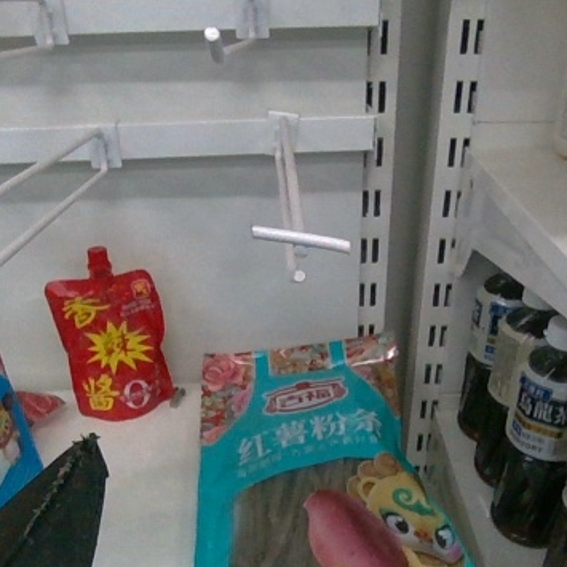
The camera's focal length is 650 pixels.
The forward distance from the fingertips along the tool axis to the teal packet @ column 326, row 529 is 23.3 centimetres.
